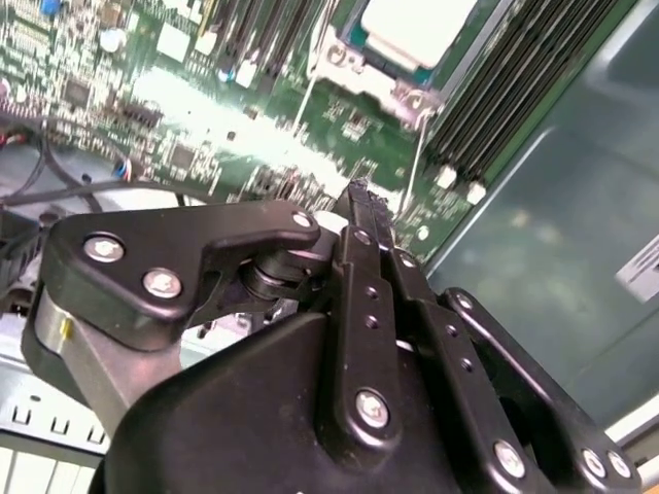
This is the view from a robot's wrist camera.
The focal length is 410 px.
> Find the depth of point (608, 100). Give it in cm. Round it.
19 cm
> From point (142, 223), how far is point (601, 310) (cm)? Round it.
16 cm
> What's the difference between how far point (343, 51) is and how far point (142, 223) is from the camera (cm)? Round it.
11 cm
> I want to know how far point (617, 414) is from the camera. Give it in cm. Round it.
13 cm
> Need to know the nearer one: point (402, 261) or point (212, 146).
point (402, 261)
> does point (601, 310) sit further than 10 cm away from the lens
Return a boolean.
true
